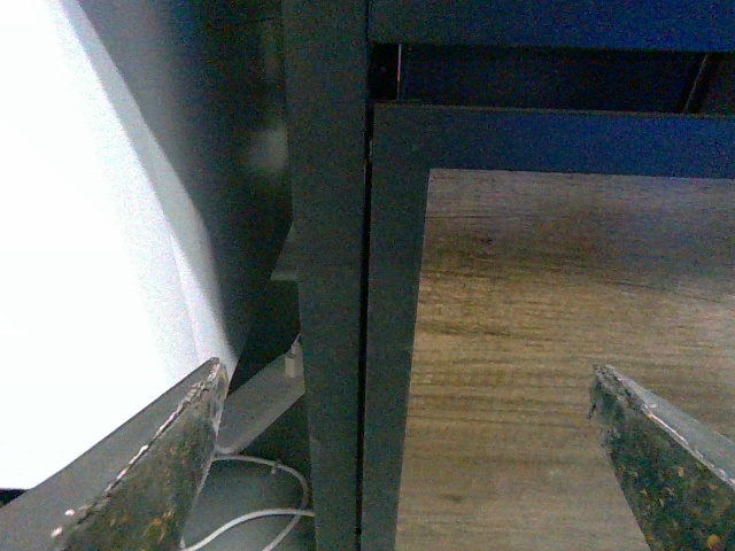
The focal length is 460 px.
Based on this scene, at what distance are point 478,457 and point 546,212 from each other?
20.0 cm

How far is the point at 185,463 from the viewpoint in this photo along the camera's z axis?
82mm

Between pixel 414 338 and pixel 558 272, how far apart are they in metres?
0.087

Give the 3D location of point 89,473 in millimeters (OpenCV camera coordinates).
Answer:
(-39, 27, 64)

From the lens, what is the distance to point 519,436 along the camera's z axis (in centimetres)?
32.1

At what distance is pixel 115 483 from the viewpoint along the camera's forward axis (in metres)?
0.063

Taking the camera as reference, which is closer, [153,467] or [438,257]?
[153,467]

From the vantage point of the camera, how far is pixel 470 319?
0.875 ft

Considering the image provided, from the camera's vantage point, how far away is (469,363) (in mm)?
286

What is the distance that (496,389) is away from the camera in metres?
0.297

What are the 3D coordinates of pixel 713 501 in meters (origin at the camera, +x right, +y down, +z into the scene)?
(0.052, 0.033, 0.068)

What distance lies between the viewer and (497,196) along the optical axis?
8.74 inches

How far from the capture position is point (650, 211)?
22.3 cm

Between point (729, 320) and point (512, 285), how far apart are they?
12.7 cm

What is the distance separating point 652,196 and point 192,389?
0.737 ft

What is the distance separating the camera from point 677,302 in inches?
9.96

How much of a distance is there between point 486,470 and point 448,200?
0.745 ft

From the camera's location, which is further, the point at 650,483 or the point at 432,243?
the point at 432,243

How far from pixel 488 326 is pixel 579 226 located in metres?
0.075

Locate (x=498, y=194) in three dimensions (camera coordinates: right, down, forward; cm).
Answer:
(6.4, -4.2, 22.2)
